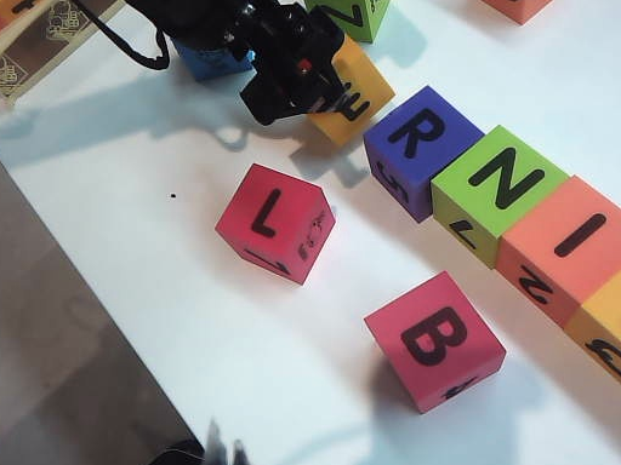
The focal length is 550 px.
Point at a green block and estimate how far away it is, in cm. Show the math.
Location: (500, 178)
Edge pixels: (454, 234), (528, 145)
Size in pixels = √((528 - 454)² + (234 - 145)²) = 116 px
Physical size ≈ 6.3 cm
Distance from the camera = focal length · physical size / size in pixels = 550 · 6.3 / 116 = 29.9 cm
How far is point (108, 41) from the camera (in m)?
0.51
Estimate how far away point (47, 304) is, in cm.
137.2
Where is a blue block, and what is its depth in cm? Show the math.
Location: (204, 63)
Edge pixels: (183, 60), (248, 70)
Size in pixels = √((248 - 183)² + (70 - 60)²) = 66 px
Physical size ≈ 5.2 cm
Distance from the camera = focal length · physical size / size in pixels = 550 · 5.2 / 66 = 43.3 cm
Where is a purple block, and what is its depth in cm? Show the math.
Location: (425, 135)
Edge pixels: (385, 186), (459, 113)
Size in pixels = √((459 - 385)² + (186 - 113)²) = 104 px
Physical size ≈ 6.3 cm
Distance from the camera = focal length · physical size / size in pixels = 550 · 6.3 / 104 = 33.3 cm
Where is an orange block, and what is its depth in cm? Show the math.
Location: (576, 239)
Edge pixels: (521, 291), (613, 204)
Size in pixels = √((613 - 521)² + (291 - 204)²) = 127 px
Physical size ≈ 6.4 cm
Distance from the camera = focal length · physical size / size in pixels = 550 · 6.4 / 127 = 27.7 cm
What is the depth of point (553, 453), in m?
0.29
